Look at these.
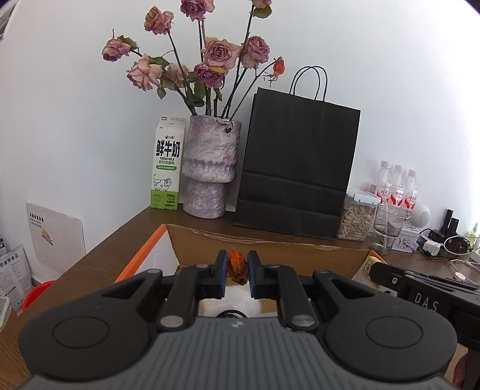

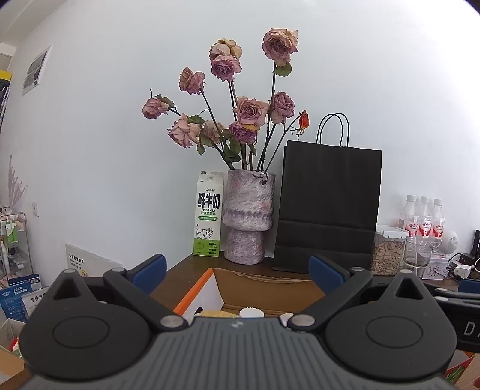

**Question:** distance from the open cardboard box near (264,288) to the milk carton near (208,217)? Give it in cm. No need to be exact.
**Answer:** 31 cm

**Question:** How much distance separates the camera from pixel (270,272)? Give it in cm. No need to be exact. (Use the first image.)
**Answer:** 10 cm

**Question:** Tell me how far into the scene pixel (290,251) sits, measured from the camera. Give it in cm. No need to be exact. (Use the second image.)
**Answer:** 54 cm

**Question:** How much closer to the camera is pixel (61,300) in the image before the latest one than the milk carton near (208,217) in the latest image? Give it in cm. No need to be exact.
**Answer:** 41 cm

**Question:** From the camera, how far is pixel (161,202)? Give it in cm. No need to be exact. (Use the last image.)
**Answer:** 74 cm

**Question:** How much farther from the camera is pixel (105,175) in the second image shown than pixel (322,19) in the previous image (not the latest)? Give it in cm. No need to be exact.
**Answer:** 32 cm

